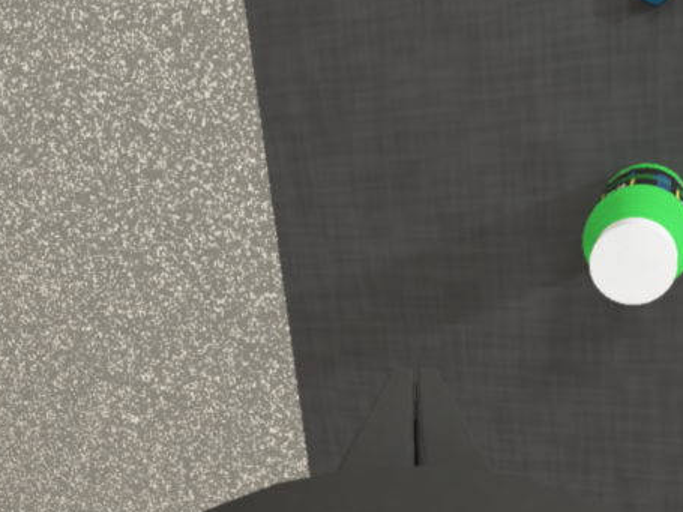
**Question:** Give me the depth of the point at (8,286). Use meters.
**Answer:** It's 1.698m away.

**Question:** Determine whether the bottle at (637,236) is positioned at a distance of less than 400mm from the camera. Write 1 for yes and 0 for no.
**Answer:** 1

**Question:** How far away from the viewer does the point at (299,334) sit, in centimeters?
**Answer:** Around 47.2cm.

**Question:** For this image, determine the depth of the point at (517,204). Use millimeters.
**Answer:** It's about 388mm away.

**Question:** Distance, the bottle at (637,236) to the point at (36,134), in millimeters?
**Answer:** They're about 1525mm apart.

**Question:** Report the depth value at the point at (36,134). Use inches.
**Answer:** The camera is 60.8in from the point at (36,134).

